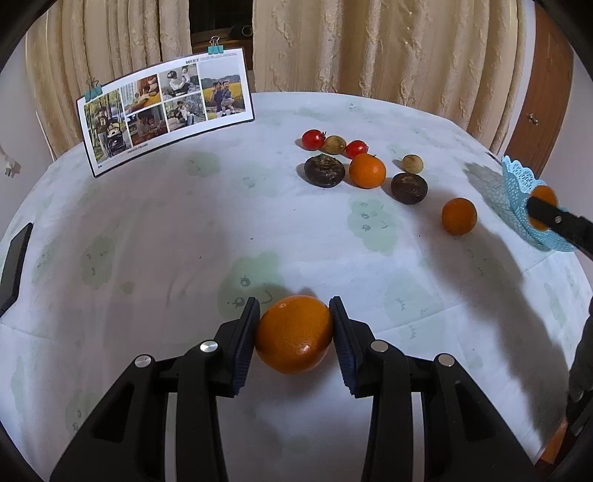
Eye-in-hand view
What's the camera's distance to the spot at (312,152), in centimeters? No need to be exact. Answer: 28cm
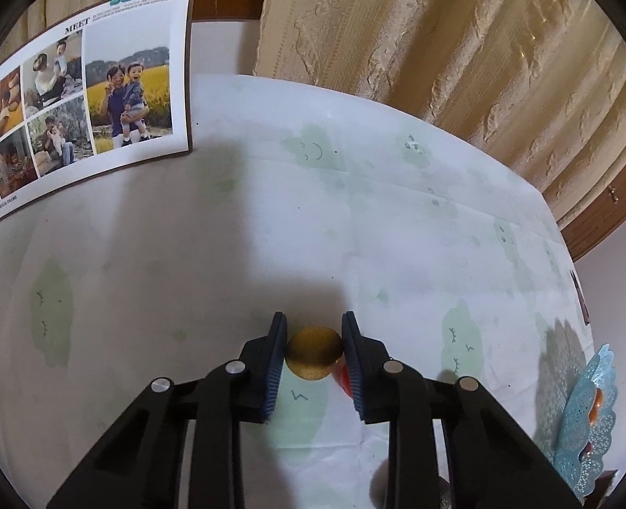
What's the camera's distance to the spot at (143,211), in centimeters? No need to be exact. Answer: 14cm
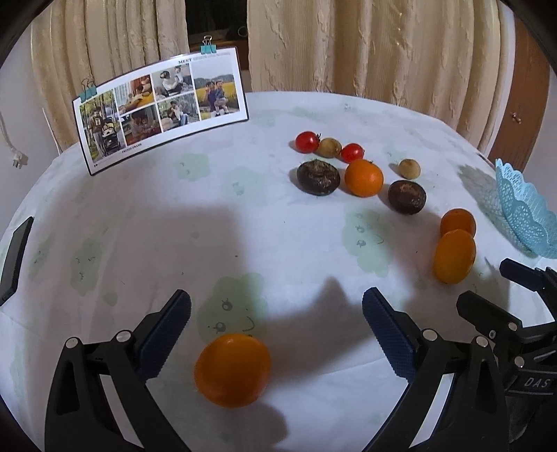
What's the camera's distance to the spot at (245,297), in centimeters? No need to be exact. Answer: 13cm
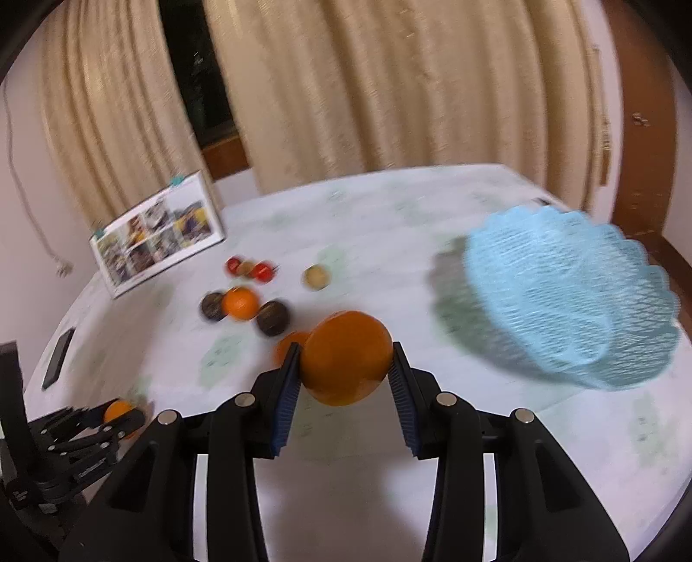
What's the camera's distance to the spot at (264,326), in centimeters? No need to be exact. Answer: 24cm
